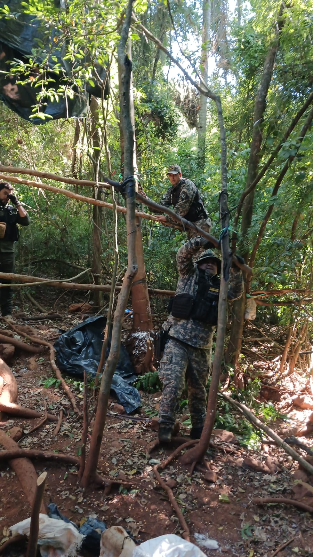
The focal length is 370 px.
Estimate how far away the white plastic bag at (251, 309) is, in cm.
471.5
